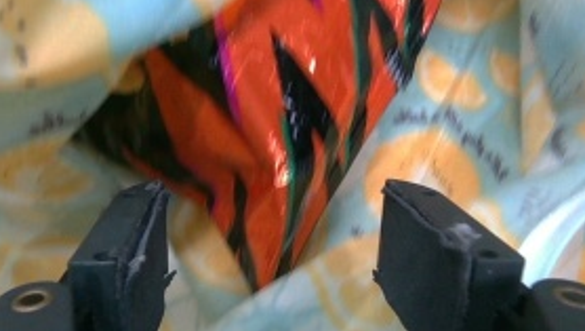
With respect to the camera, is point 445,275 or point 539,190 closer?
point 445,275

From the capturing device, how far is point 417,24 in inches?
6.06

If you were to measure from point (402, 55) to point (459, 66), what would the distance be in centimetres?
6.7

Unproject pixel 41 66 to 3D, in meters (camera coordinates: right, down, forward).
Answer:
(-0.059, -0.023, 0.102)

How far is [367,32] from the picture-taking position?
13.8 centimetres

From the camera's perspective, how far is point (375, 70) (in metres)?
0.141

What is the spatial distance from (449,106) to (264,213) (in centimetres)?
10.5

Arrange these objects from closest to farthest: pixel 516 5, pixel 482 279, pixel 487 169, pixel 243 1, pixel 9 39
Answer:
pixel 482 279 < pixel 9 39 < pixel 243 1 < pixel 487 169 < pixel 516 5

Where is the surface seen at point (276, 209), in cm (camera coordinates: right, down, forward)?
(-0.5, 1.3, 12.9)

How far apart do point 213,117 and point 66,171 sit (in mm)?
54

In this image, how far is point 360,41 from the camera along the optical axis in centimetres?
13.6

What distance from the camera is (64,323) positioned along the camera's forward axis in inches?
2.20

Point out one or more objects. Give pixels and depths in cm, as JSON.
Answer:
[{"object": "snack packet", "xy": [289, 87], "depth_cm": 12.4}]

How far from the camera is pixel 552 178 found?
6.66 inches

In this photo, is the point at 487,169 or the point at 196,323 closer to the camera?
the point at 196,323

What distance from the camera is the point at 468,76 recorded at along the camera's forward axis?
204mm

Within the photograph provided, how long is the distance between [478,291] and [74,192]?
115 mm

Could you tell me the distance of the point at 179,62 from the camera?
0.120m
